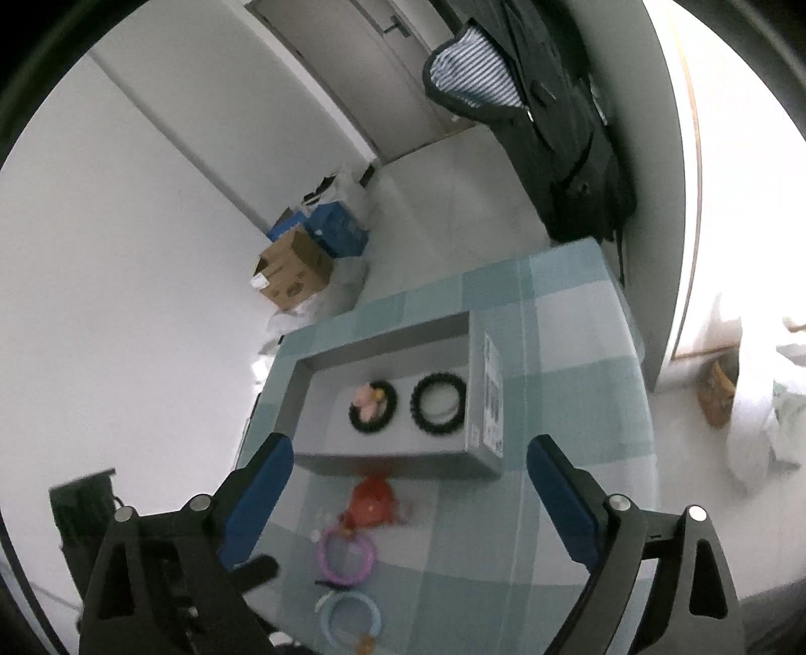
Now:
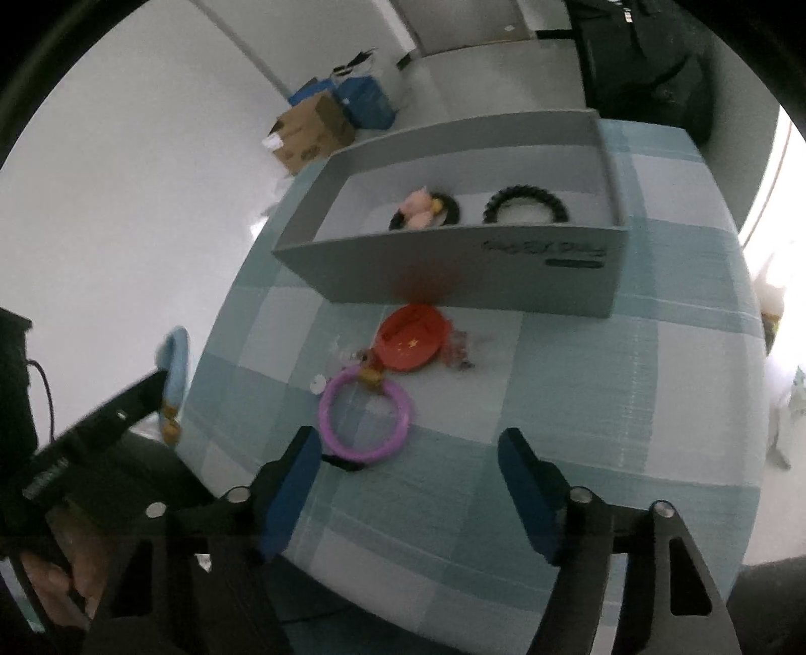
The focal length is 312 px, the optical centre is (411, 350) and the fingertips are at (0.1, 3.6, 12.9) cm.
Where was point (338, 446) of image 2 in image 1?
[332, 576]
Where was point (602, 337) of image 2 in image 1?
[496, 492]
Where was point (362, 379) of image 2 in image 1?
[342, 533]
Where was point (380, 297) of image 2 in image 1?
[348, 473]
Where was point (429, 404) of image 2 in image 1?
[385, 546]
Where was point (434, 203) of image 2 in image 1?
[377, 394]
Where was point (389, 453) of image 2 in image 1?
[364, 579]
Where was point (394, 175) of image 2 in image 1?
[344, 373]
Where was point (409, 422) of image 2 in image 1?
[374, 559]
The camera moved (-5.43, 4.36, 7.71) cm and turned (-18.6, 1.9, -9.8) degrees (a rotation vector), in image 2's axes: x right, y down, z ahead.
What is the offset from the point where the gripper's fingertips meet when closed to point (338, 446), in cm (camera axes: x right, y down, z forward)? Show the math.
Same point in image 1: (332, 576)
Lens distortion: too large to triangulate
Depth: about 15.6 cm
Right of the camera: about -3.9 cm
Down from the camera: about 5.1 cm
From the fingertips = (right, down, depth) - fingertips = (-3.9, 5.1, 15.6) - (0.1, 3.6, 12.9) = (-4.0, 1.5, 2.7) cm
Would closing now pinch that exact spot? no
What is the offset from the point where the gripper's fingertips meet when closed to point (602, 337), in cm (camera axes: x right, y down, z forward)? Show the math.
Same point in image 1: (496, 492)
Lens distortion: too large to triangulate
Depth: about 13.0 cm
Right of the camera: about 9.2 cm
Down from the camera: about -0.6 cm
From the fingertips = (right, down, depth) - fingertips = (9.2, -0.6, 13.0) - (0.1, 3.6, 12.9) = (9.1, -4.2, 0.1) cm
Would closing now pinch that exact spot? no
